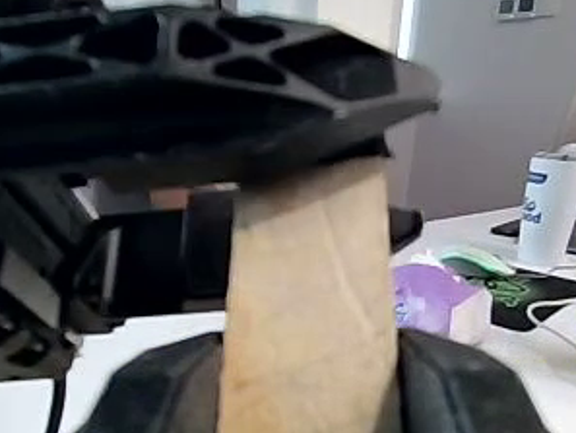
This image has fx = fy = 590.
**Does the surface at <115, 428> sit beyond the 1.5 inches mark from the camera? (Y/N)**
Y

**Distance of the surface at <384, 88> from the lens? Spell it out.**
Four inches

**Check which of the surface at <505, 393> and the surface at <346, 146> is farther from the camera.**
The surface at <346, 146>

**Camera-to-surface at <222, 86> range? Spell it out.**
Four inches

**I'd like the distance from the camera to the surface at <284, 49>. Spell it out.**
Four inches

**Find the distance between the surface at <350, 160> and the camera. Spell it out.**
Four inches

